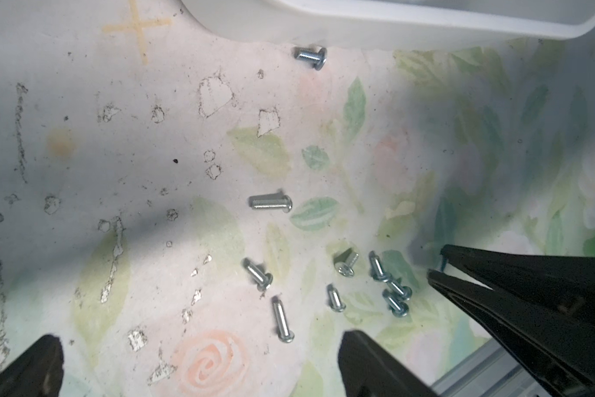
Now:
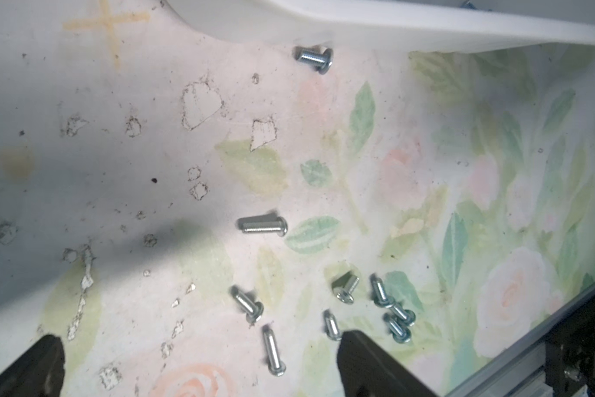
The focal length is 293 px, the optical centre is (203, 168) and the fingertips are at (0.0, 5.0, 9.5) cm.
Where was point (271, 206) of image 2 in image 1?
[277, 186]
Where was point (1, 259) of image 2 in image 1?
[46, 227]
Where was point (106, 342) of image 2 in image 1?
[134, 306]
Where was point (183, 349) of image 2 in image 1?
[201, 316]
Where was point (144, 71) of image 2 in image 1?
[167, 67]
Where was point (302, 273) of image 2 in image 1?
[306, 249]
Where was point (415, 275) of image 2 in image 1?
[409, 254]
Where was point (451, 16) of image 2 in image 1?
[426, 13]
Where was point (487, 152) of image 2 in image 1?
[470, 141]
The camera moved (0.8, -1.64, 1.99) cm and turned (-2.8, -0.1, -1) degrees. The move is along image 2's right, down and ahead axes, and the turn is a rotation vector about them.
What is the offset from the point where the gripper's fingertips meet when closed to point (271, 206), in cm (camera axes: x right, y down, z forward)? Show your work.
In image 1: (277, 186)
Lens distortion: small
Without the rotation = (277, 186) rotated by (2.8, 0.1, 1) degrees = (277, 173)
Parallax in y = 173 − 206 = -33 px
Pixels from centre = 173 − 168 = 5 px
Depth = (focal length × move down − pixels from centre × move ahead) / parallax = (293 × (-1.64) − 5 × 1.99) / (-33) = (-480.52 − 9.95) / (-33) = -490.47 / (-33) = 14.9 cm
Right of the camera = (x − centre x) × depth / focal length = (271 − 203) × 14.9 / 293 = 3.5 cm
Down from the camera = (y − centre y) × depth / focal length = (206 − 168) × 14.9 / 293 = 1.9 cm
Offset = (right, down, depth) − fingertips = (3.5, 1.9, 14.9) − (0.0, 5.0, 9.5) = (3.5, -3.1, 5.4) cm
Between the fingers? no
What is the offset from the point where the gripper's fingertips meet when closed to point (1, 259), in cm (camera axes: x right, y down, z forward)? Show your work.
In image 1: (46, 227)
Lens distortion: small
Without the rotation = (46, 227) rotated by (2.8, 0.1, 1) degrees = (47, 209)
Parallax in y = 209 − 259 = -50 px
Pixels from centre = 209 − 168 = 41 px
Depth = (focal length × move down − pixels from centre × move ahead) / parallax = (293 × (-1.64) − 41 × 1.99) / (-50) = (-480.52 − 81.59) / (-50) = -562.11 / (-50) = 11.2 cm
Right of the camera ≈ -7.7 cm
Down from the camera ≈ 3.3 cm
Offset = (right, down, depth) − fingertips = (-7.7, 3.3, 11.2) − (0.0, 5.0, 9.5) = (-7.7, -1.7, 1.7) cm
Between the fingers? no
